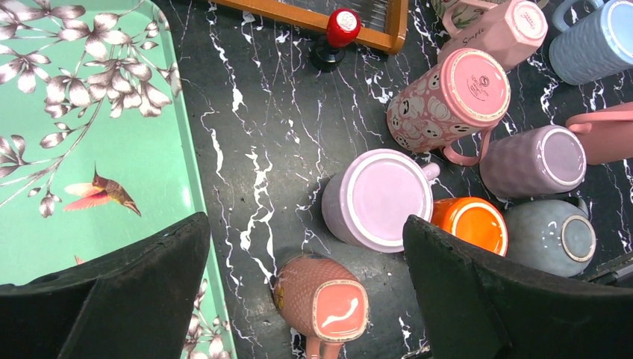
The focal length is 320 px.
What's the depth of the terracotta mug seen at (321, 300) in this frame? A rough figure will do. -> About 26 cm
Left or right: where is the terracotta mug seen at (321, 300) relative to the jaws? -> Right
The lilac mug seen at (381, 197): how far in front of the fingers, along the direction the hand points? A rough figure will do. -> About 11 cm
In this wrist-cam shot, is the lilac mug seen at (381, 197) on the left or the right side of the fingers? -> Right
